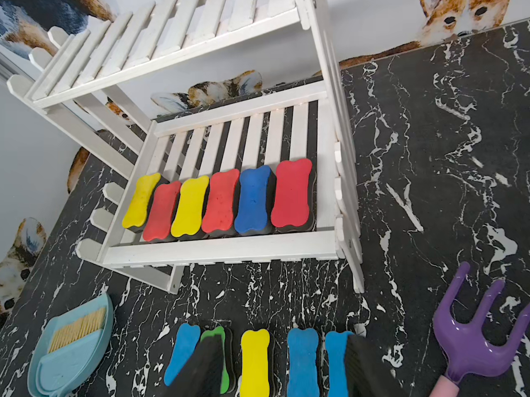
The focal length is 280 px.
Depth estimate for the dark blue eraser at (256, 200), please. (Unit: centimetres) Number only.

28.1

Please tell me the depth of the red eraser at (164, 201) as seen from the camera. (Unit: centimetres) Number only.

32.8

